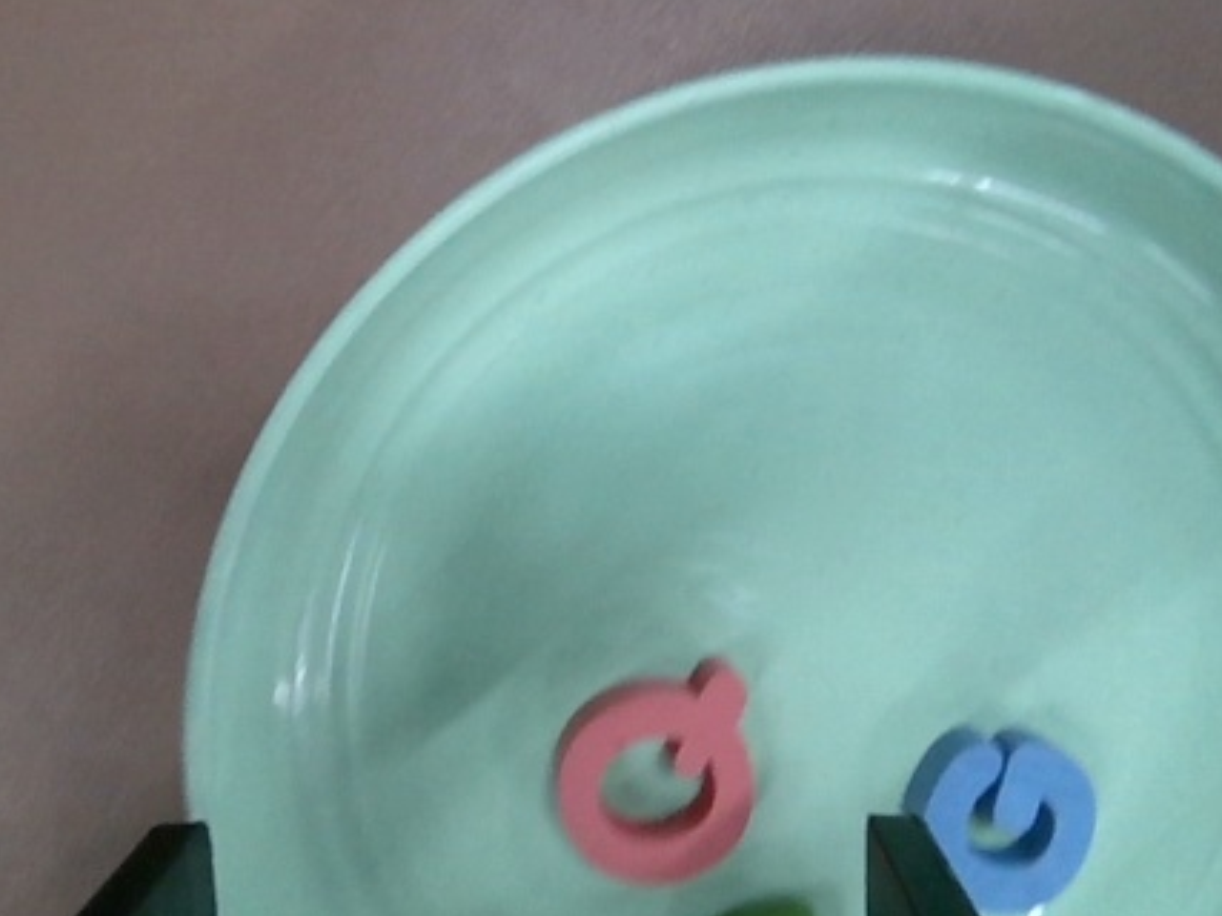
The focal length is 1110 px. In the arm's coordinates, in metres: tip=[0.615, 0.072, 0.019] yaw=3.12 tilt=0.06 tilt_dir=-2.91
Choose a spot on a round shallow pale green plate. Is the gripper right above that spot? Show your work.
Round shallow pale green plate: pixel (914, 387)
Spot straight below the gripper: (539, 783)
Error right in the image ≈ 0.063 m
Error up in the image ≈ 0.064 m
Image right, in the arm's axes = (cos(yaw), sin(yaw)) = (cos(3.12), sin(3.12)) = (-1.000, 0.022)
Image up, in the arm's axes = (-sin(yaw), cos(yaw)) = (-0.022, -1.000)
Move = error right · image right + error up · image up = 0.063 · (-1.000, 0.022) + 0.064 · (-0.022, -1.000) = (-0.064, -0.063) m
Target = tip + move = (0.615, 0.072) + (-0.064, -0.063) = (0.551, 0.009) m
Length of the move = √((-0.064)² + (-0.063)²) = 0.090 m
Lined up (within 0.02 m)? 0.090 ≥ 0.02, so no
